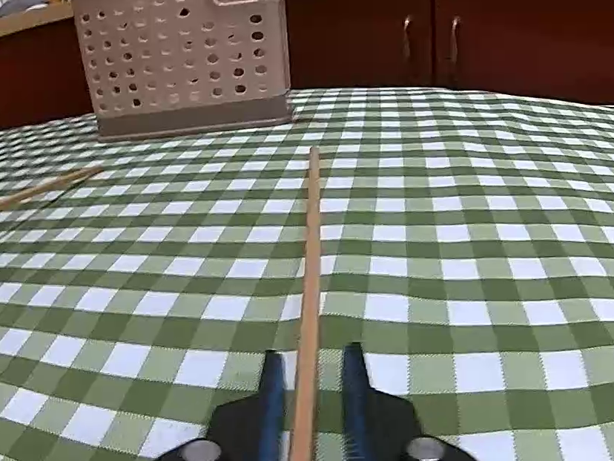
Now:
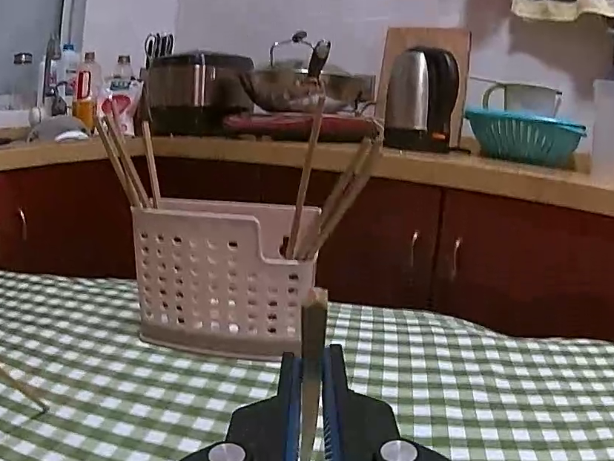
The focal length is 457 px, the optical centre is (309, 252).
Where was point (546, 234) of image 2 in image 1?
[552, 4]
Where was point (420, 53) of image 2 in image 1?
out of view
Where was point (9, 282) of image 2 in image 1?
out of view
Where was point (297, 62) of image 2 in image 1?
out of view
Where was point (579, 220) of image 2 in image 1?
out of view
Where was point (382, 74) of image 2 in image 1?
out of view
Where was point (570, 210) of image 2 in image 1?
out of view
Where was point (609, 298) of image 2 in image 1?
out of view
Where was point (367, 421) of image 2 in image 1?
on the gripper
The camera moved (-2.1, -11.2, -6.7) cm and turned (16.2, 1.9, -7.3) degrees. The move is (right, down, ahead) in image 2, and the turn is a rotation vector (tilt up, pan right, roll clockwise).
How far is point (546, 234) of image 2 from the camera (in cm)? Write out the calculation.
In image 1: (552, 4)
Lens distortion: too large to triangulate
Depth by eye ≈ 62.9 cm
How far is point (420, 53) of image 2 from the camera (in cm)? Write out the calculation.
In image 1: out of view, so can't triangulate
Depth by eye ≈ 88.3 cm
